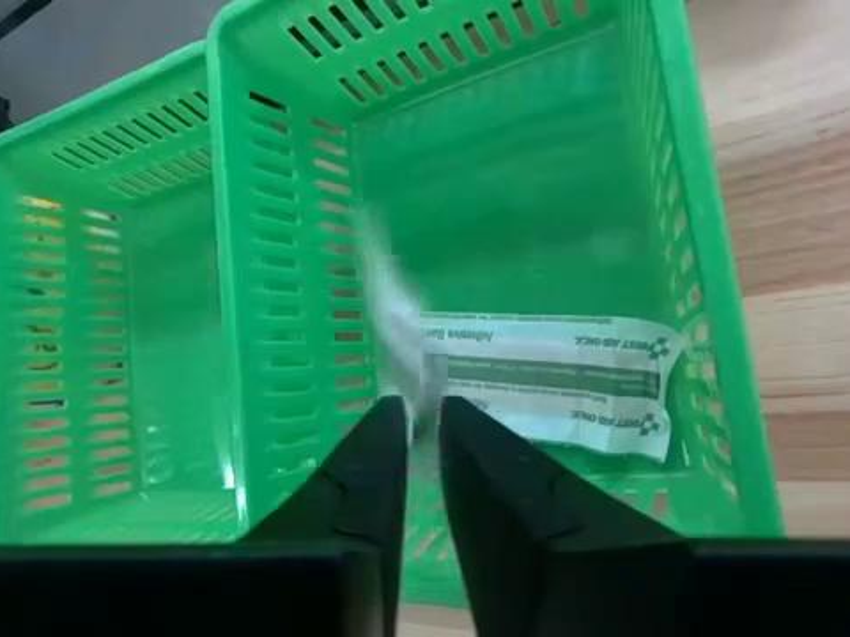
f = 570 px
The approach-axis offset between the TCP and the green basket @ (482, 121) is 90 millimeters.
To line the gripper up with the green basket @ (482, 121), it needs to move 23 millimeters to the right.
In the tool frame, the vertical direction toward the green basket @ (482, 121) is up.
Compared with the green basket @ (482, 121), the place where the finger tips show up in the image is lower.
